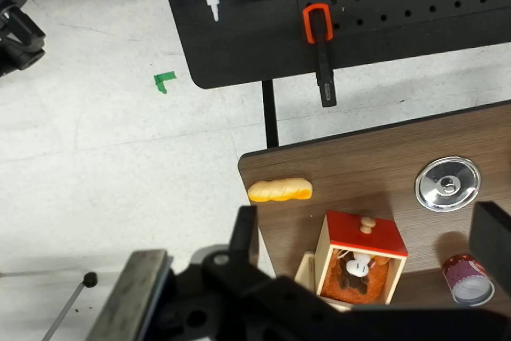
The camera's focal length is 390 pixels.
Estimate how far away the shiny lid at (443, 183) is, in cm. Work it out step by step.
True span ≈ 9.5 cm
Opposite edges: (415, 183), (480, 183)
Span in pixels = 480 - 415 = 65 px
Distance from the camera = focal length * true span / span in pixels = 390 * 9.5 / 65 = 57.0 cm
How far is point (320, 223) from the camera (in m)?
0.661
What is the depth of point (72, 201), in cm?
157.0
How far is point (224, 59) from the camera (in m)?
0.474
